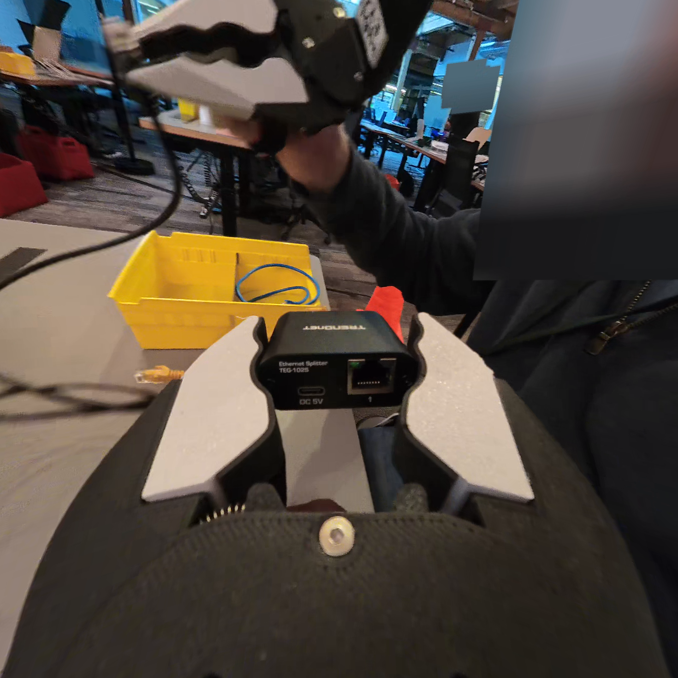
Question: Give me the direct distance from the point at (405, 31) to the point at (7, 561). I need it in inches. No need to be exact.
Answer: 20 in

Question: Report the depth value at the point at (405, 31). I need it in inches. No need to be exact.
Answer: 7 in

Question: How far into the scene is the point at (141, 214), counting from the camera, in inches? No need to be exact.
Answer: 92 in

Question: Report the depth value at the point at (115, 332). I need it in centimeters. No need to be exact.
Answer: 45 cm

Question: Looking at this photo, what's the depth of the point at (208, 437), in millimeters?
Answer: 70 mm

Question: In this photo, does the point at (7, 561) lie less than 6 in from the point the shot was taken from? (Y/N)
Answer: N

